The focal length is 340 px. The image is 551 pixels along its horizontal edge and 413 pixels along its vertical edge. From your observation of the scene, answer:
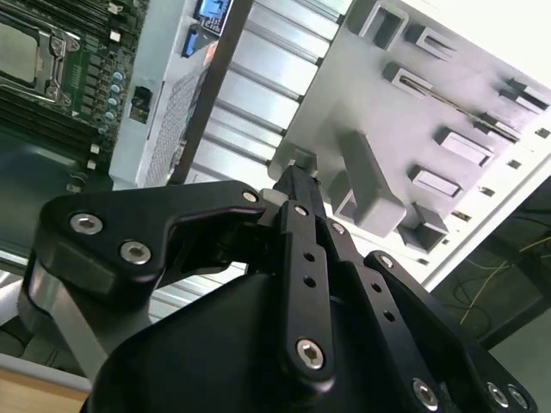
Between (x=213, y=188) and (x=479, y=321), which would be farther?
(x=479, y=321)

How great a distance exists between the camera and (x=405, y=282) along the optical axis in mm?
114

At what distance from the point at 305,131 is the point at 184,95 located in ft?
0.467

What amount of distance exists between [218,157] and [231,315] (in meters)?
0.321

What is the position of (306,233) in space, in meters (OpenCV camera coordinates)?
(0.010, 0.010, 0.112)

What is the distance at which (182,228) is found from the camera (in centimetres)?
9.3

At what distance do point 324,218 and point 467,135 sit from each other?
0.957ft

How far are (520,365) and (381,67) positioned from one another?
1.929 metres

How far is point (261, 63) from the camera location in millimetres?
327

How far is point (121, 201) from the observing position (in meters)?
0.085

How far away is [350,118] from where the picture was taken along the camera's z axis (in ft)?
1.137

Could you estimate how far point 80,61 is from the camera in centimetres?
31.5

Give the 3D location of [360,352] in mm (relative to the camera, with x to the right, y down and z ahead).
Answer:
(20, 35, 80)

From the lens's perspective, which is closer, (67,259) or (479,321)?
(67,259)

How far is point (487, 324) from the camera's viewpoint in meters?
1.705

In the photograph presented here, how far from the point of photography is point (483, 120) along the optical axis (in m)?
0.322

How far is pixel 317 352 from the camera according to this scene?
0.218 ft

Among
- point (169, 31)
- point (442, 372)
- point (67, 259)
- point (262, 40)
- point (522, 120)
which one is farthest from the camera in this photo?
point (522, 120)

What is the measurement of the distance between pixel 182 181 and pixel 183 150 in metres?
0.041

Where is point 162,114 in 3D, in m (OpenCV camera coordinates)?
(-0.067, -0.053, 0.204)

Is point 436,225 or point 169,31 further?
point 436,225

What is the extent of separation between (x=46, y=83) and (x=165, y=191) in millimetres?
313

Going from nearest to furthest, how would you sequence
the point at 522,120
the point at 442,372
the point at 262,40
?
1. the point at 442,372
2. the point at 262,40
3. the point at 522,120
